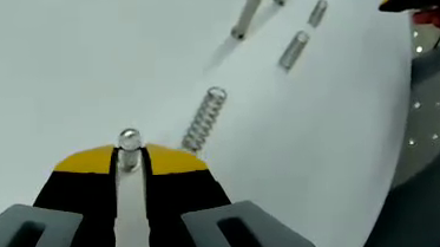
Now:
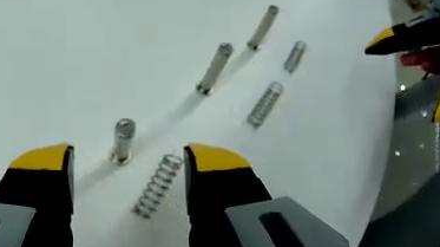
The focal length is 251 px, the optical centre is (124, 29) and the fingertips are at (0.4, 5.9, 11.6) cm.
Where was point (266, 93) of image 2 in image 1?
[293, 42]
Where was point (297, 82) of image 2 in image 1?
[321, 35]
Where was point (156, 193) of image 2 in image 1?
[199, 133]
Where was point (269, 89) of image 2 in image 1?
[296, 38]
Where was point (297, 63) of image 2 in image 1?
[320, 19]
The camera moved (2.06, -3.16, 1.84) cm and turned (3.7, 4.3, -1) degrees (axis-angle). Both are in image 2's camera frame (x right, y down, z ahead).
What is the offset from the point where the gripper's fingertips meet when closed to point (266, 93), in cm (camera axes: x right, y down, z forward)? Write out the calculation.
Match in image 1: (293, 42)
Lens distortion: too large to triangulate
Depth ~ 20.7 cm
Right of the camera ~ 13.6 cm
Down from the camera ~ 6.2 cm
From the fingertips = (right, down, depth) - fingertips = (13.6, 6.2, 20.7) - (0.4, 5.9, 11.6) = (13.2, 0.3, 9.1) cm
Would the fingertips close on that exact spot? no
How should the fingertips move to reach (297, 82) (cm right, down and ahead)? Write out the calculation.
Match in image 1: (321, 35)
Lens distortion: too large to triangulate
Depth ~ 22.7 cm
Right of the camera ~ 19.4 cm
Down from the camera ~ 5.9 cm
From the fingertips = (right, down, depth) - fingertips = (19.4, 5.9, 22.7) - (0.4, 5.9, 11.6) = (19.0, 0.0, 11.1) cm
Would the fingertips close on that exact spot? no
